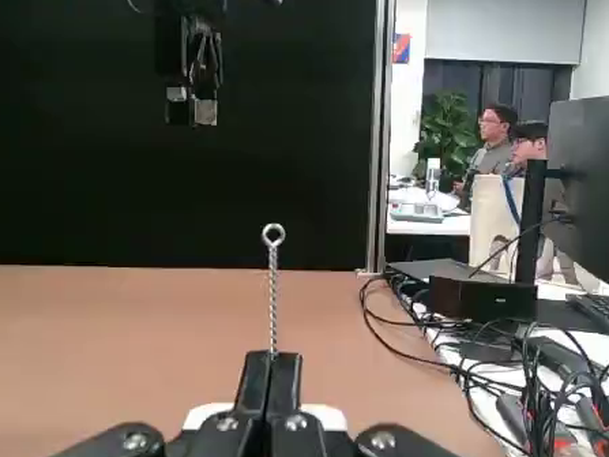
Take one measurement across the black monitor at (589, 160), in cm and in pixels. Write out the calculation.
Real size ≈ 31.5 cm
Edges: (578, 263), (596, 97)
Size in the image = √((596 − 578)² + (263 − 97)²) = 167 px
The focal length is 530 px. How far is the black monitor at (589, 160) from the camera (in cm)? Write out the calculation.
Distance = focal length × real size / size in the image = 530 × 31.5 / 167 = 100.0 cm
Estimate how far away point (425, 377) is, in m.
0.808
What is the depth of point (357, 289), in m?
1.230
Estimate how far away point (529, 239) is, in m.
1.123
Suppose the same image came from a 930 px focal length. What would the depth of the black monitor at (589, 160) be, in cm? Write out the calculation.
Distance = focal length × real size / size in the image = 930 × 31.5 / 167 = 175.4 cm
